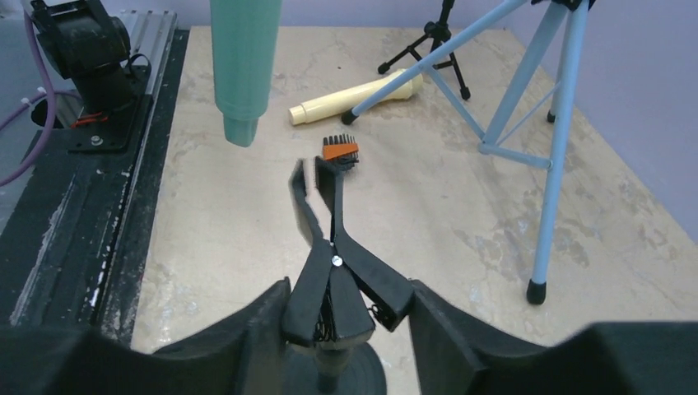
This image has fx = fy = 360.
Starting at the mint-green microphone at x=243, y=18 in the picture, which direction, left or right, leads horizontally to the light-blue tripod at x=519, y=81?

right

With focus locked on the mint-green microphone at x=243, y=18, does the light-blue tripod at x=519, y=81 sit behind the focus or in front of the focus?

behind the focus

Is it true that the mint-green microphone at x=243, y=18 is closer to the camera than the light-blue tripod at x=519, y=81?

yes

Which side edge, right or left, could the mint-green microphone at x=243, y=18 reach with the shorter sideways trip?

left

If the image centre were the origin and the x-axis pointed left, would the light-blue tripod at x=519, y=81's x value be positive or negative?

negative

